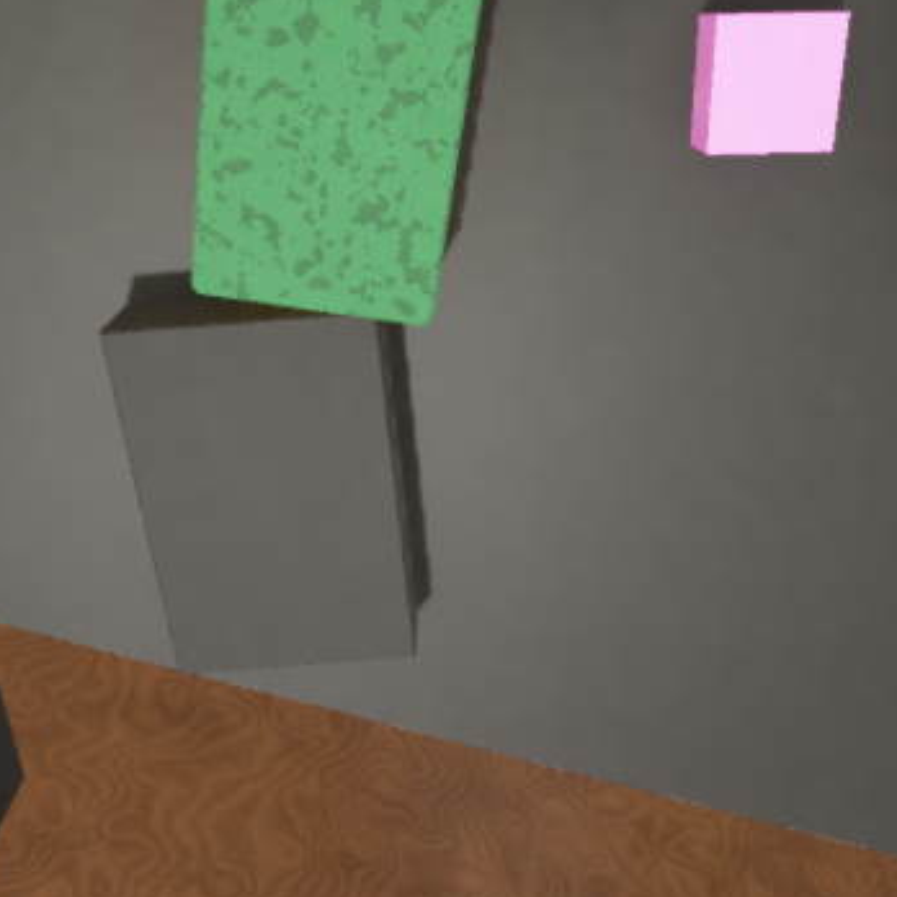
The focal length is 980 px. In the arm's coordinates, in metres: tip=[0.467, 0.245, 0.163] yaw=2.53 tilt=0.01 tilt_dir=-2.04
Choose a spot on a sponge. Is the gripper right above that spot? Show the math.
Sponge: pixel (333, 112)
Going straight down, the gripper lands at: (482, 221)
Gap right in the image ≈ -0.036 m
Gap up in the image ≈ 0.035 m
Image right, in the arm's axes = (cos(yaw), sin(yaw)) = (cos(2.53), sin(2.53)) = (-0.819, 0.574)
Image up, in the arm's axes = (-sin(yaw), cos(yaw)) = (-0.574, -0.819)
Move = gap right · image right + gap up · image up = -0.036 · (-0.819, 0.574) + 0.035 · (-0.574, -0.819) = (0.009, -0.049) m
Target = tip + move = (0.467, 0.245) + (0.009, -0.049) = (0.476, 0.196) m
Distance to move = √(0.009² + (-0.049)²) = 0.050 m
Lined up (within 0.02 m)? 0.050 ≥ 0.02, so no
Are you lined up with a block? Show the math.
Block: pixel (766, 81)
Going straight down, the gripper lands at: (482, 221)
Gap right in the image ≈ 0.072 m
Gap up in the image ≈ 0.036 m
Image right, in the arm's axes = (cos(yaw), sin(yaw)) = (cos(2.53), sin(2.53)) = (-0.819, 0.574)
Image up, in the arm's axes = (-sin(yaw), cos(yaw)) = (-0.574, -0.819)
Move = gap right · image right + gap up · image up = 0.072 · (-0.819, 0.574) + 0.036 · (-0.574, -0.819) = (-0.080, 0.012) m
Target = tip + move = (0.467, 0.245) + (-0.080, 0.012) = (0.387, 0.257) m
Distance to move = √((-0.080)² + 0.012²) = 0.081 m
Lined up (within 0.02 m)? 0.081 ≥ 0.02, so no
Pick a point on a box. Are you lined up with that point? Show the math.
Box: pixel (266, 480)
Going straight down, the gripper lands at: (482, 221)
Gap right in the image ≈ -0.066 m
Gap up in the image ≈ -0.067 m
Image right, in the arm's axes = (cos(yaw), sin(yaw)) = (cos(2.53), sin(2.53)) = (-0.819, 0.574)
Image up, in the arm's axes = (-sin(yaw), cos(yaw)) = (-0.574, -0.819)
Move = gap right · image right + gap up · image up = -0.066 · (-0.819, 0.574) + (-0.067) · (-0.574, -0.819) = (0.093, 0.017) m
Target = tip + move = (0.467, 0.245) + (0.093, 0.017) = (0.560, 0.262) m
Distance to move = √(0.093² + 0.017²) = 0.095 m
Lined up (within 0.02 m)? 0.095 ≥ 0.02, so no
